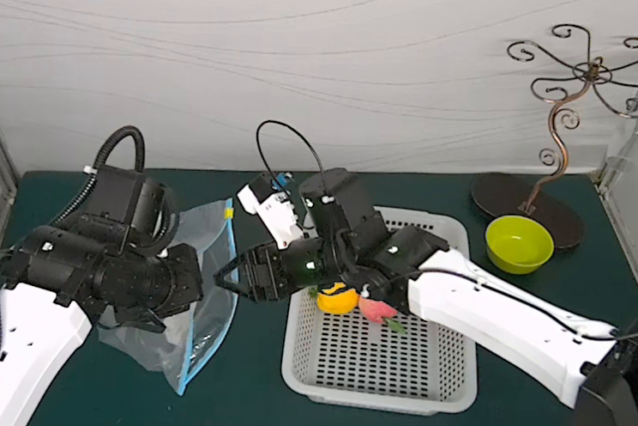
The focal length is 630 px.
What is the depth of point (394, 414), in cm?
93.0
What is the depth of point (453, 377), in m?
0.903
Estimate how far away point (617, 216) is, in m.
1.246
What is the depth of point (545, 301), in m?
0.554
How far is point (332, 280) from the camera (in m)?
0.707
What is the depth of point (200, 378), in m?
0.771
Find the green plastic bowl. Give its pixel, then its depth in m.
(519, 245), 1.118 m
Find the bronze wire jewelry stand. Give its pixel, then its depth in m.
(496, 197), 1.183 m
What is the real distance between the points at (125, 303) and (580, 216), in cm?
91.2
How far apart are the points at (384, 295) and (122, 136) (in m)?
0.300
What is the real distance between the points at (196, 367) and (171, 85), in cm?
53.6
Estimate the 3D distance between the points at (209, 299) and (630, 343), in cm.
51.9
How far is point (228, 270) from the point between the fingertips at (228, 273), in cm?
4.7
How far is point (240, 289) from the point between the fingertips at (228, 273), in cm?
5.8
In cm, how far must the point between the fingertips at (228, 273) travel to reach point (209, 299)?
6.9
